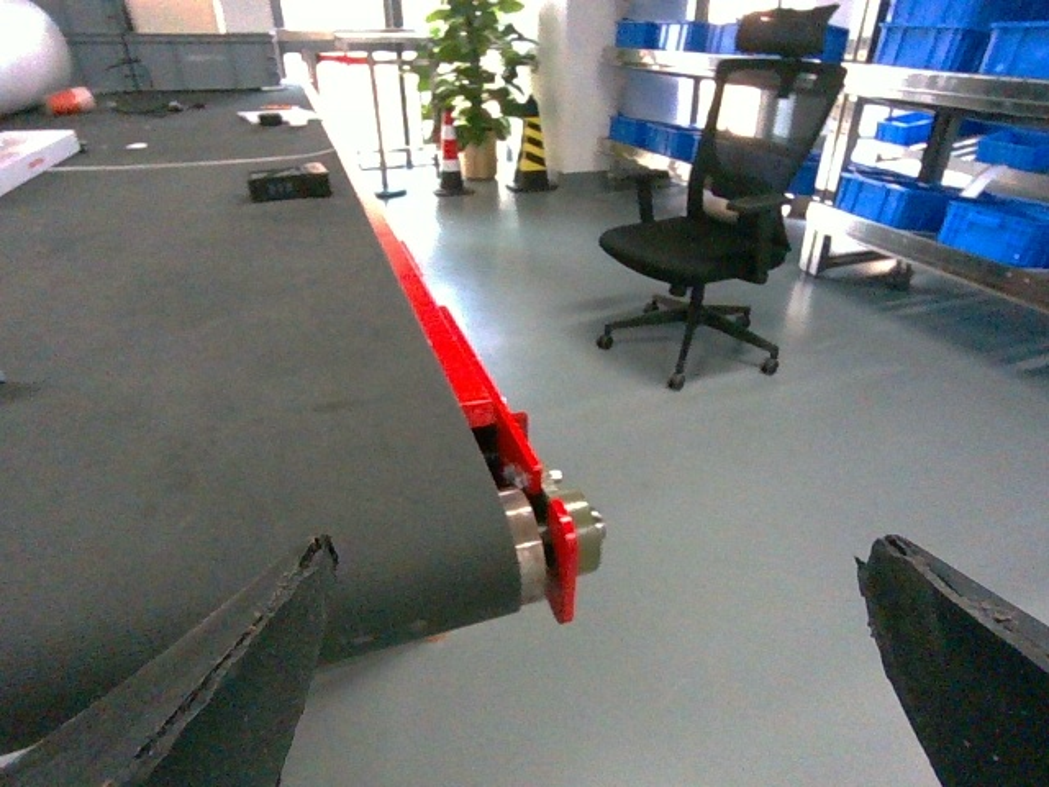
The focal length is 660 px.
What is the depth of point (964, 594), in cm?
8.5
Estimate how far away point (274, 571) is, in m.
0.088
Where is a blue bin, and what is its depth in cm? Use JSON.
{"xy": [912, 48], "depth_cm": 239.7}
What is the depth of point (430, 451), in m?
0.509
